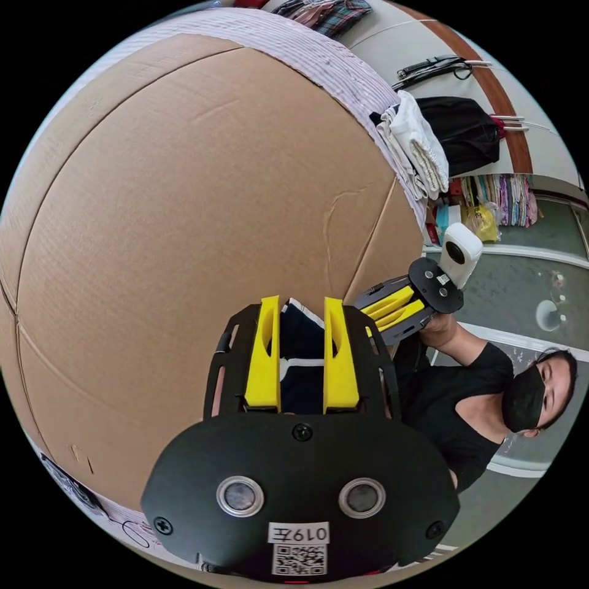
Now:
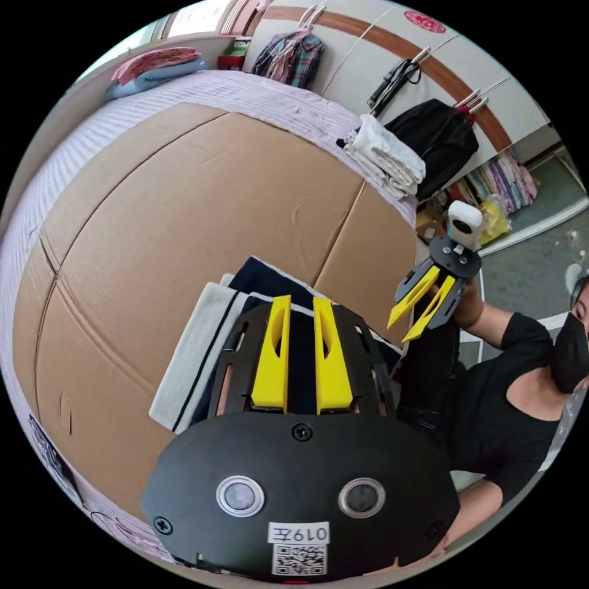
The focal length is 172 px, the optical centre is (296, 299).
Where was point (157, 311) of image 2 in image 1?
[163, 373]
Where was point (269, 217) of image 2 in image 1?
[296, 229]
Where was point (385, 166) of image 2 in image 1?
[417, 162]
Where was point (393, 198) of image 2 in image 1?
[413, 198]
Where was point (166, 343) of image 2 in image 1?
[184, 402]
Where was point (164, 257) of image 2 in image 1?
[149, 296]
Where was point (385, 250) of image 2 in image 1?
[398, 267]
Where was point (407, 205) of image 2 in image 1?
[421, 207]
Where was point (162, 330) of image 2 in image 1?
[176, 391]
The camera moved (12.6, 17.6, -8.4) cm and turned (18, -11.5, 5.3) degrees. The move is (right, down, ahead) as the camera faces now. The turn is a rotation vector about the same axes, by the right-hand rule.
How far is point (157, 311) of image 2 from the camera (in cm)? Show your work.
Same point in image 1: (163, 373)
Lens distortion: too large to triangulate
Depth by eye ≈ 28.4 cm
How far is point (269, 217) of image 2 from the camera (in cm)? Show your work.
Same point in image 1: (296, 229)
Lens distortion: too large to triangulate
Depth by eye ≈ 40.7 cm
